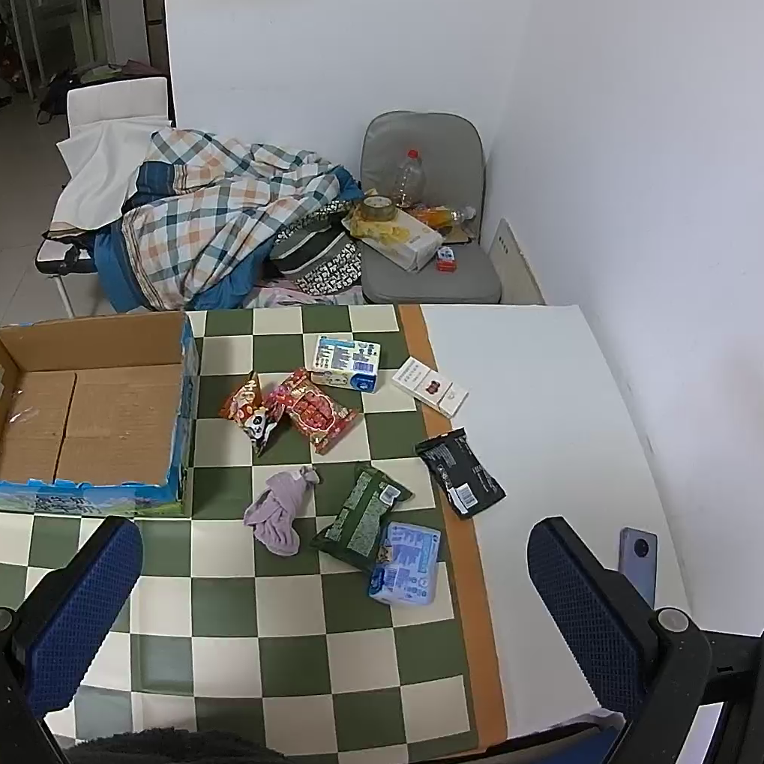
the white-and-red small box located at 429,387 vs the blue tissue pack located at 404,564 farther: The white-and-red small box.
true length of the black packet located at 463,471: 11.8 cm.
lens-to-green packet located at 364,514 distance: 52.4 cm.
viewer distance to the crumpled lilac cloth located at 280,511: 51.8 cm.
